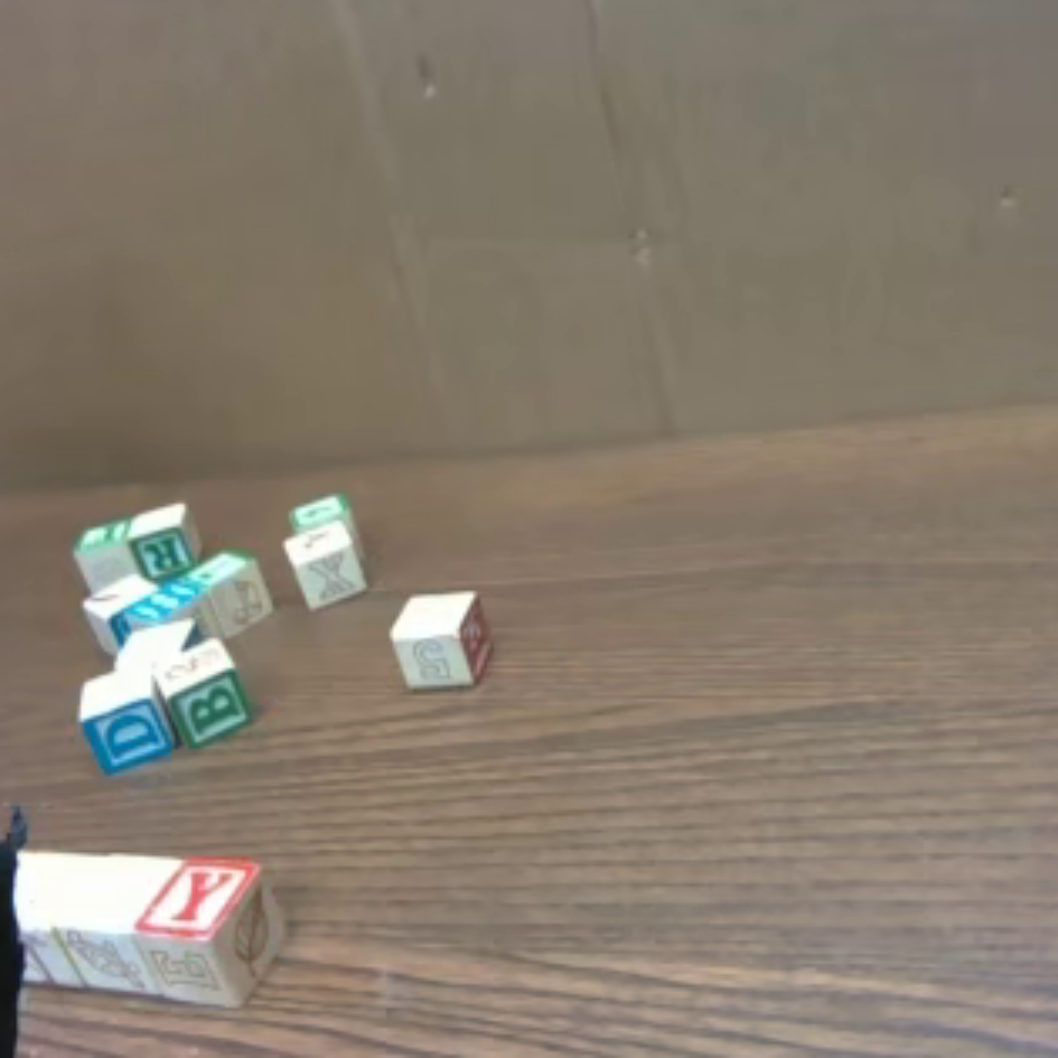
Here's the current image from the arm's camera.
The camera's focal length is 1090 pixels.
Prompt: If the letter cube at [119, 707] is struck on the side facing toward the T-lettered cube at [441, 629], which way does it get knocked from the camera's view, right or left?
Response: left

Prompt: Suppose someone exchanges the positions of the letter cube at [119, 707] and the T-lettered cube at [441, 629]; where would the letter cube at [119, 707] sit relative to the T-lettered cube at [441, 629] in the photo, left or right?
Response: right

